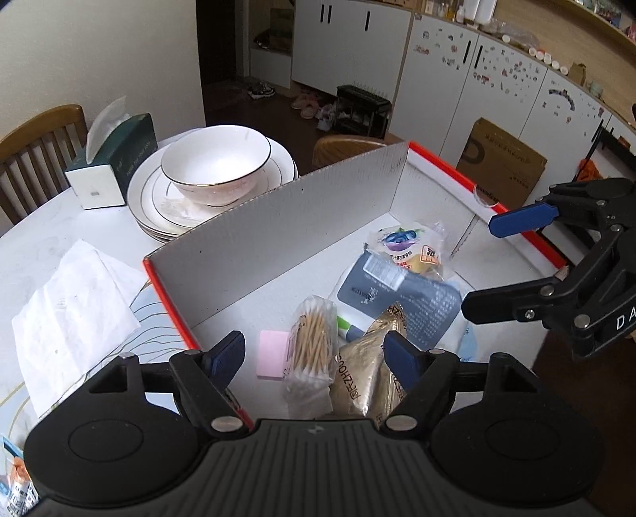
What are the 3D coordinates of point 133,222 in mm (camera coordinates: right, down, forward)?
(-236, -56, 335)

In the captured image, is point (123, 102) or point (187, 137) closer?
point (187, 137)

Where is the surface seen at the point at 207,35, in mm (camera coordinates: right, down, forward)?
(-990, -2123, 2009)

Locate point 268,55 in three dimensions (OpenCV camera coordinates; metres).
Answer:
(-0.419, -1.905, 2.207)

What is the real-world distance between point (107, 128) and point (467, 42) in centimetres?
171.9

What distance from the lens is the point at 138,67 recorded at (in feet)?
2.507

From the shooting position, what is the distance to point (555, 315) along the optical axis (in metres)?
0.096

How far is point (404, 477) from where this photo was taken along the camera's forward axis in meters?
0.043

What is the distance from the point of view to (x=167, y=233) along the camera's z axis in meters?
0.262

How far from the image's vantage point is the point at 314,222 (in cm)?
28.0

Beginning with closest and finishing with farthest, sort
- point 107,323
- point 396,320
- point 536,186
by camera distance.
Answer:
1. point 396,320
2. point 107,323
3. point 536,186

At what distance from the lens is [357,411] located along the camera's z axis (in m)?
0.182

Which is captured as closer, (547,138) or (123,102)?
(123,102)

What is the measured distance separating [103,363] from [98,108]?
101.9 centimetres

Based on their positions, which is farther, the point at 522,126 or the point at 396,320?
the point at 522,126

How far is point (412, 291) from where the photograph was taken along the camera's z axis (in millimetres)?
208

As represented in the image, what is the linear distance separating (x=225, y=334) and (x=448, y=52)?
1.807 m

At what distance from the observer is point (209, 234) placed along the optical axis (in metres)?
0.201

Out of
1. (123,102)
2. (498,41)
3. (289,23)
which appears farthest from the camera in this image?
(289,23)

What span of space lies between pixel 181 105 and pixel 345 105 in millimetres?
1300

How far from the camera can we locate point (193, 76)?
0.959 m

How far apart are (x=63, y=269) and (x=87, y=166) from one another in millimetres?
136

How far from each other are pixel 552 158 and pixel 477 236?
1.506 m
